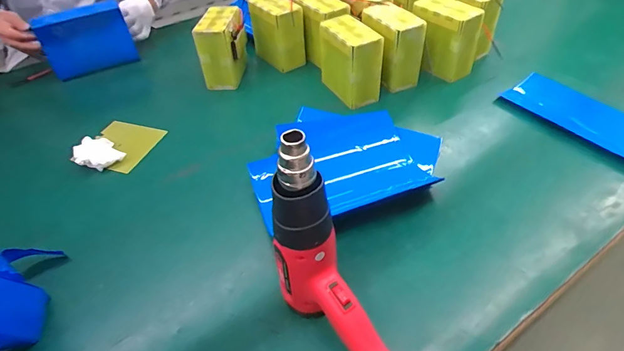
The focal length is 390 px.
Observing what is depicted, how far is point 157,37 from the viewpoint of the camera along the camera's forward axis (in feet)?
3.747

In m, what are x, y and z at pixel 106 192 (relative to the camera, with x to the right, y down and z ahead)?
(-0.376, 0.031, 0.710)

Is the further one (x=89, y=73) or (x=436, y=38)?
(x=89, y=73)

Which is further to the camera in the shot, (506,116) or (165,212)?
(506,116)

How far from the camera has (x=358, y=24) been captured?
2.634 ft

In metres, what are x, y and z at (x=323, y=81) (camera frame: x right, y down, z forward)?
(0.027, -0.219, 0.901)

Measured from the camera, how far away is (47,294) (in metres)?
0.547

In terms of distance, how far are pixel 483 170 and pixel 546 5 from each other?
0.766 m

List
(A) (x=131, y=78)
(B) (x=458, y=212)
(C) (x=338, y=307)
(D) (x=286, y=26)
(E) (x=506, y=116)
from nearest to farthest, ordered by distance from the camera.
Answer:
(C) (x=338, y=307) < (B) (x=458, y=212) < (E) (x=506, y=116) < (D) (x=286, y=26) < (A) (x=131, y=78)

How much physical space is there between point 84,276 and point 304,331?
363 millimetres

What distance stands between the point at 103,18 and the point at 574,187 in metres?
1.096

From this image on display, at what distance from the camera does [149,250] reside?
66.4cm

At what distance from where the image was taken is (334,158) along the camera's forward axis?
2.028ft

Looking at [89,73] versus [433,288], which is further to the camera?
[89,73]

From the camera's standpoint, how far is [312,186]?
1.226 ft

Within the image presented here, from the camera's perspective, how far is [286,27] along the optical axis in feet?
2.896

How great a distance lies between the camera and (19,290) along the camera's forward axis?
0.492 metres

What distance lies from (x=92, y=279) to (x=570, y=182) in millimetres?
788

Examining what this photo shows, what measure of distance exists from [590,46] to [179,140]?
1.010 meters

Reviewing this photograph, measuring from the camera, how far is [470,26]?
0.804 m

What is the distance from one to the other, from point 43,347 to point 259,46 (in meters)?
0.751

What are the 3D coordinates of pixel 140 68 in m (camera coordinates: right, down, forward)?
(-0.450, -0.282, 1.021)

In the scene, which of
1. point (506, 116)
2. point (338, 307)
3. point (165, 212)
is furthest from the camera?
point (506, 116)
